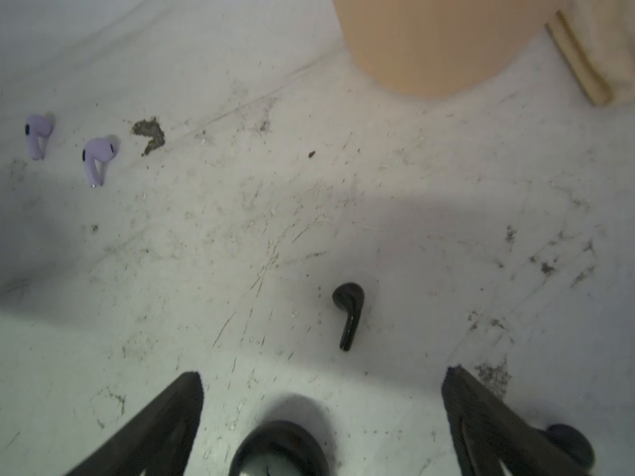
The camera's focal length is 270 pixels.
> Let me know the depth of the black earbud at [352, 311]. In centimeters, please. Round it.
14 cm.
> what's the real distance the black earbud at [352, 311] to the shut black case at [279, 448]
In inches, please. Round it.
3 in.
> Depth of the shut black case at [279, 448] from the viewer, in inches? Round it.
5 in.
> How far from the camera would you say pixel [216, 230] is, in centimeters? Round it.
17 cm.
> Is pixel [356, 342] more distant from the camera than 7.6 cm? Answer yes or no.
Yes.
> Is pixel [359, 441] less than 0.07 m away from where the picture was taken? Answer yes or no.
No.
